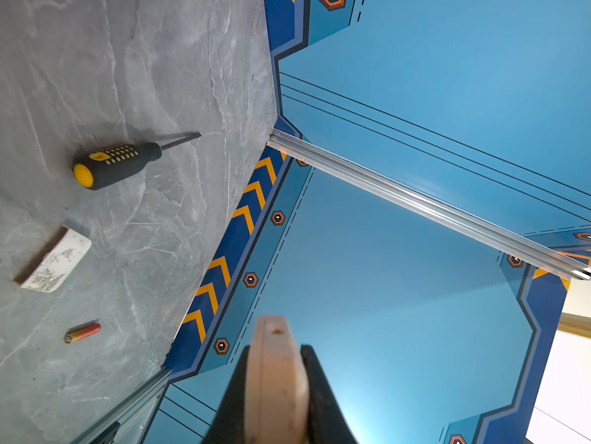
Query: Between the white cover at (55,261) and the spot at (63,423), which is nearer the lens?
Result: The white cover at (55,261)
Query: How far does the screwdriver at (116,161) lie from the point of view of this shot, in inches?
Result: About 8.5 in
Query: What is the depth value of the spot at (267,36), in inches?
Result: About 17.6 in
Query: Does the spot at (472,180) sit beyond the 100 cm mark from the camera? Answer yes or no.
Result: No
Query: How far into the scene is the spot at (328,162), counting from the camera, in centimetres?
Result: About 77.4 cm
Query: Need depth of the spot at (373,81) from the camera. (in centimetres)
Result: About 45.6 cm
